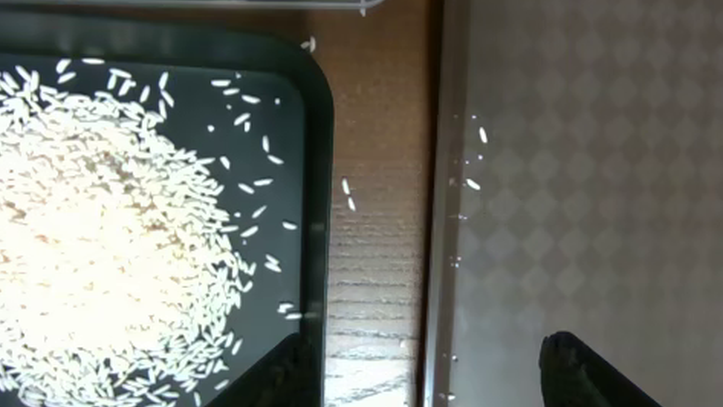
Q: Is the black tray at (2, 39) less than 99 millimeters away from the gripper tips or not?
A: no
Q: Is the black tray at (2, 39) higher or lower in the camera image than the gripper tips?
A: higher
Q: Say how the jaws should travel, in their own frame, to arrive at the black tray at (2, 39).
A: left 148 millimeters, up 42 millimeters, forward 106 millimeters
